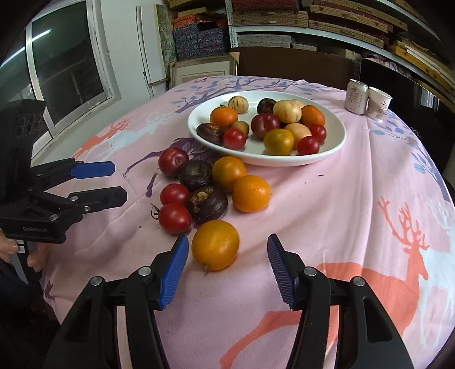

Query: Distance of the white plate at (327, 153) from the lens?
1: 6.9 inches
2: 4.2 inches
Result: 1
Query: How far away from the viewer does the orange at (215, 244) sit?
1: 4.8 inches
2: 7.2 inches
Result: 1
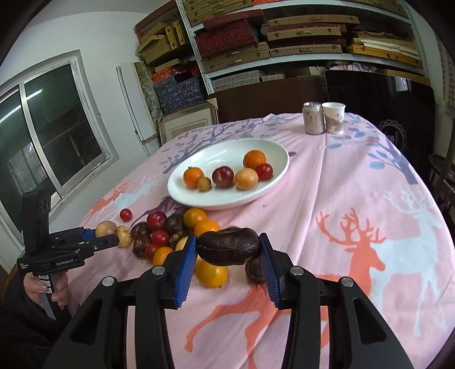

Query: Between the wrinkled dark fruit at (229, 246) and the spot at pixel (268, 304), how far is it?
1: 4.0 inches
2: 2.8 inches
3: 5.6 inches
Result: 1
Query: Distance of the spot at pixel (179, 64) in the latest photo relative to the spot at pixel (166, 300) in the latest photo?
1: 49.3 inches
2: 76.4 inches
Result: 2
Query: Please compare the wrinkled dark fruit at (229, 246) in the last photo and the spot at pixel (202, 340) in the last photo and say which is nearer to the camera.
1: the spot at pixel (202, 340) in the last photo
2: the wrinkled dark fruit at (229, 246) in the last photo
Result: 2
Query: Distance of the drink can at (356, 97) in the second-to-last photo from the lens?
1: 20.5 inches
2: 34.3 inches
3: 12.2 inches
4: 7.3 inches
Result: 3
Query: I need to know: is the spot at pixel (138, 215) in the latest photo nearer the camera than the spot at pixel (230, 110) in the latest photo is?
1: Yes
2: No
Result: 1
